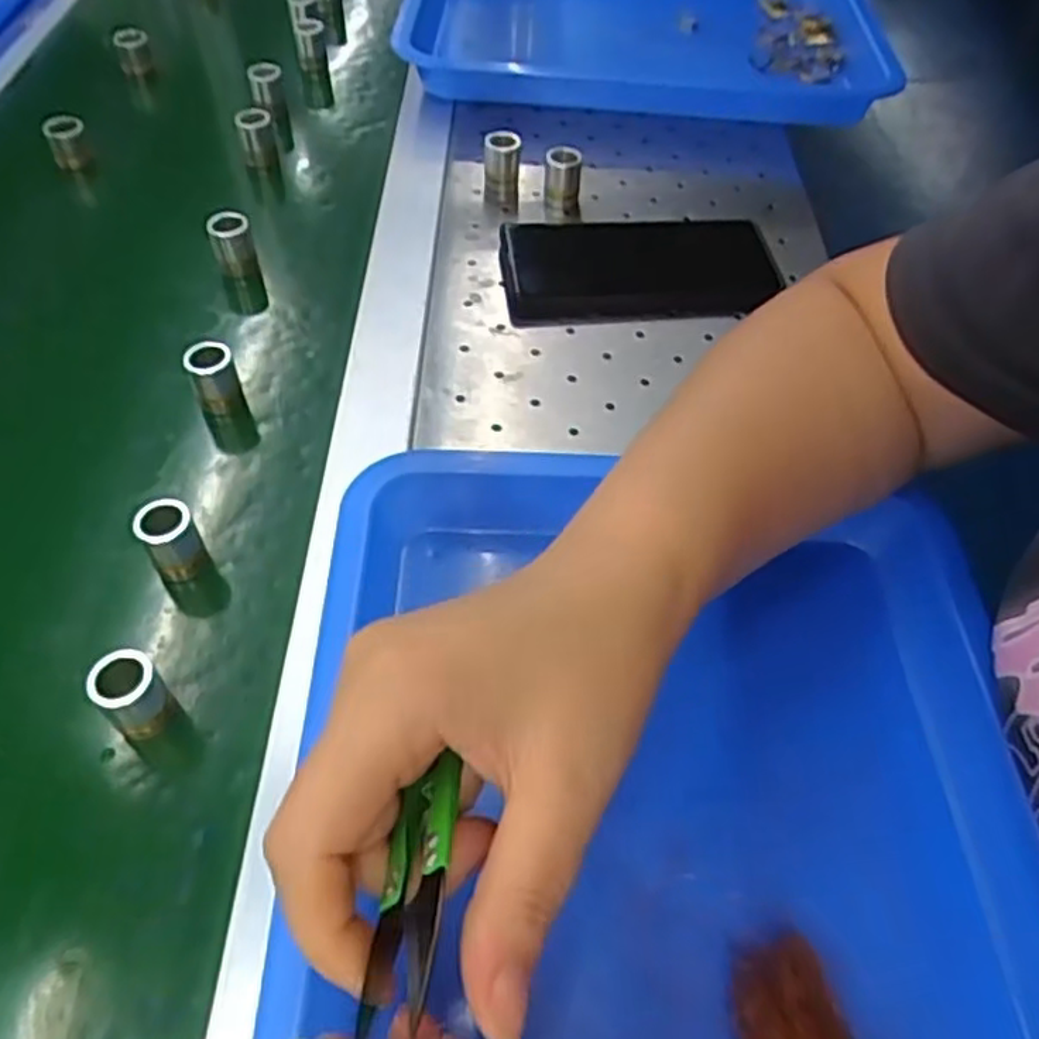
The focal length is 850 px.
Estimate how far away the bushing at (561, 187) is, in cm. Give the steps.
Edge pixels: (563, 145), (561, 219)
Real size parallel to the image plane ~ 4.8 cm
Size in pixels = sqrt((563 - 561)**2 + (219 - 145)**2) = 74 px
Distance = focal length * real size / size in pixels = 850 * 4.8 / 74 = 55.1 cm
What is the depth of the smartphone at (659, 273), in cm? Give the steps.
Edge pixels: (500, 276), (777, 271)
Real size parallel to the image plane ~ 16.7 cm
Size in pixels = sqrt((777 - 500)**2 + (276 - 271)**2) = 277 px
Distance = focal length * real size / size in pixels = 850 * 16.7 / 277 = 51.2 cm
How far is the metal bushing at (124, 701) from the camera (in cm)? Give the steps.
Edge pixels: (103, 656), (157, 735)
Real size parallel to the image plane ~ 3.6 cm
Size in pixels = sqrt((157 - 103)**2 + (735 - 656)**2) = 96 px
Distance = focal length * real size / size in pixels = 850 * 3.6 / 96 = 31.9 cm
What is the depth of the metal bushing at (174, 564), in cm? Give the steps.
Edge pixels: (151, 501), (208, 615)
Real size parallel to the image plane ~ 5.5 cm
Size in pixels = sqrt((208 - 151)**2 + (615 - 501)**2) = 127 px
Distance = focal length * real size / size in pixels = 850 * 5.5 / 127 = 36.8 cm
